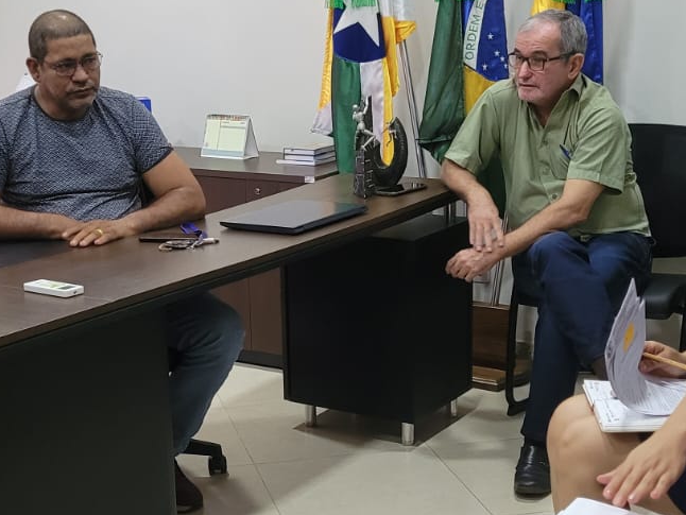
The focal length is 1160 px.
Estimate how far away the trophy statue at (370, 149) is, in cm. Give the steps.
Edges: (366, 101), (365, 198)
Real size ≈ 28.1 cm
Size in the image = √((366 - 365)² + (198 - 101)²) = 97 px
Depth = focal length · real size / size in the image = 1160 · 28.1 / 97 = 336.0 cm
